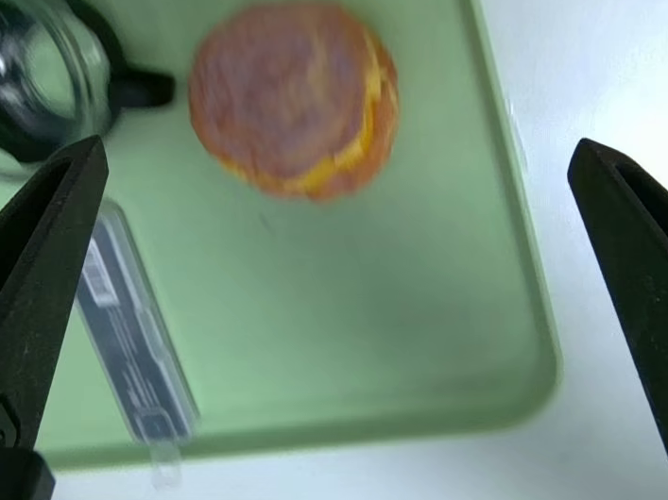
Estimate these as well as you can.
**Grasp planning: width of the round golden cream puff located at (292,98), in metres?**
0.075m

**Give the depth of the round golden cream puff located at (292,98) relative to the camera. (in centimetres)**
20.3cm

